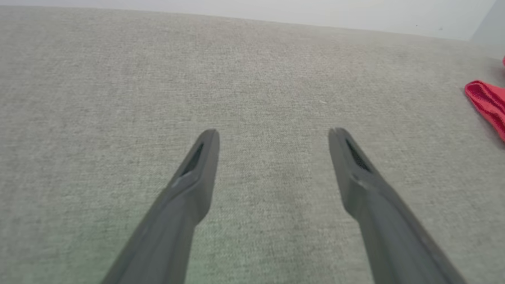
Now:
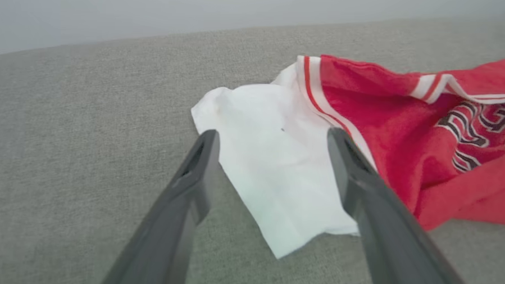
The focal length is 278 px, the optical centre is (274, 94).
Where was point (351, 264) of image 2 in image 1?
[229, 141]
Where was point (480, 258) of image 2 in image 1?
[376, 149]
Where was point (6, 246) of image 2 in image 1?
out of view
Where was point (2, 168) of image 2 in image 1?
out of view
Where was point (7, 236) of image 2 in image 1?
out of view
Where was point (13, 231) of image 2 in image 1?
out of view
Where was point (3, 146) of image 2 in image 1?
out of view
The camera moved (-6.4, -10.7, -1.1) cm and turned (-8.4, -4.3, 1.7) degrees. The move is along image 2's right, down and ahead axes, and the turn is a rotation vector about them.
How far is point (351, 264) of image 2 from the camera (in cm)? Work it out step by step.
In image 1: (229, 141)
Lens distortion: small
With the camera's turn undone = (229, 141) rotated by (8.4, 4.3, -1.7) degrees = (251, 101)
Parallax in y = 101 − 264 = -163 px
Pixels from centre = 101 − 94 = 7 px
Depth = (focal length × move down − pixels from centre × move ahead) / parallax = (278 × (-10.7) − 7 × (-1.1)) / (-163) = (-2974.6 − (-7.7)) / (-163) = -2966.9 / (-163) = 18.2 cm
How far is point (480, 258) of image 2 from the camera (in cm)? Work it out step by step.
In image 1: (376, 149)
Lens distortion: too large to triangulate
Depth ≈ 18.5 cm
